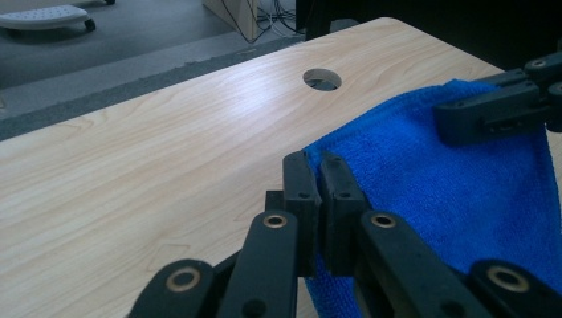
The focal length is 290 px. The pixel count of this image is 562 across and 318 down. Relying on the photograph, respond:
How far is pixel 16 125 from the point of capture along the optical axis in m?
1.03

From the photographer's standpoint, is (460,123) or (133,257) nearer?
(460,123)

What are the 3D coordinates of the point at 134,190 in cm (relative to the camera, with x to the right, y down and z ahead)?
(-12.1, 2.6, 23.6)

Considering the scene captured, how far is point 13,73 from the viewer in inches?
47.43

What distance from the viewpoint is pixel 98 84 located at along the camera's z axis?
1.21 metres

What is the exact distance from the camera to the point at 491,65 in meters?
0.43

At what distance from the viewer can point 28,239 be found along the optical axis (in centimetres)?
20.3

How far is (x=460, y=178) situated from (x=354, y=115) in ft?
0.61

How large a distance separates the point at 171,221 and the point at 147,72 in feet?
4.16

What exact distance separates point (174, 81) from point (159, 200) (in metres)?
1.16

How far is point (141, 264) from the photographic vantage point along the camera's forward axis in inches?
7.80

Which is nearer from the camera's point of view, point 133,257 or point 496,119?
point 496,119

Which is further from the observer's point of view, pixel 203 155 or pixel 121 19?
pixel 121 19

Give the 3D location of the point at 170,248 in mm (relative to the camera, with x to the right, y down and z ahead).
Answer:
(-80, 64, 207)

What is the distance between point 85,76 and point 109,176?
1275 millimetres

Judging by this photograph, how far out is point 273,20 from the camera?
174.7 centimetres

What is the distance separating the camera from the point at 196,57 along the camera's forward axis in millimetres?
1407
